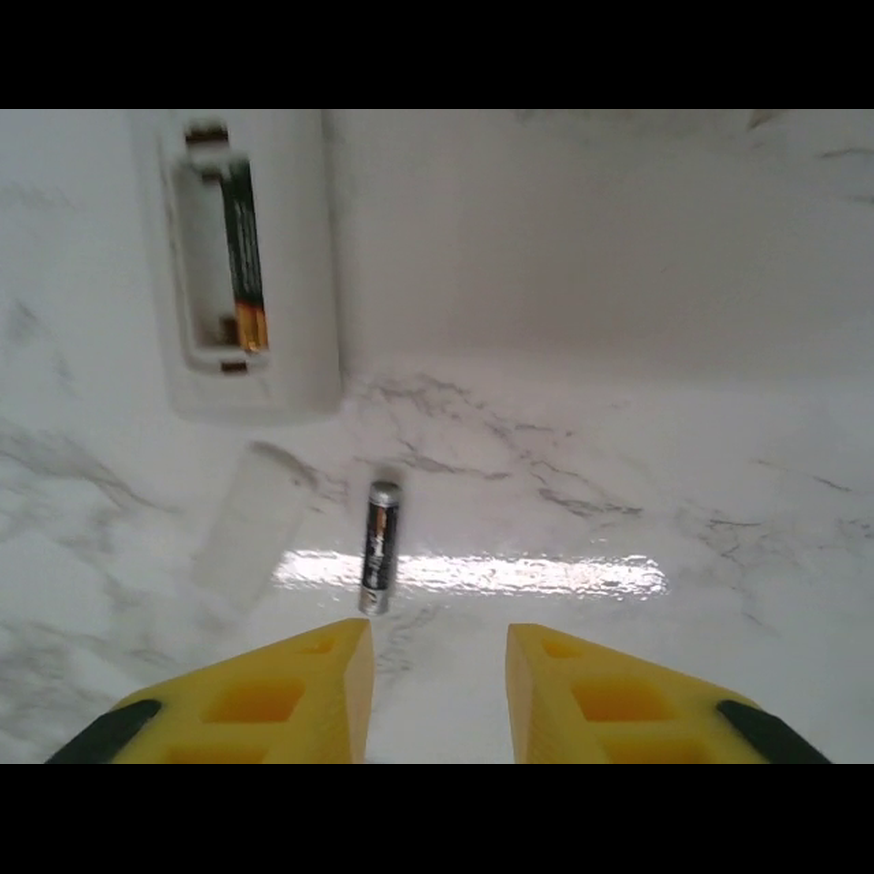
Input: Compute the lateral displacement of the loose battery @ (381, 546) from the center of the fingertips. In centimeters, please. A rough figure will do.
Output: left: 2
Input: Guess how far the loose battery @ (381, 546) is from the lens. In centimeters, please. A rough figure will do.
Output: 17
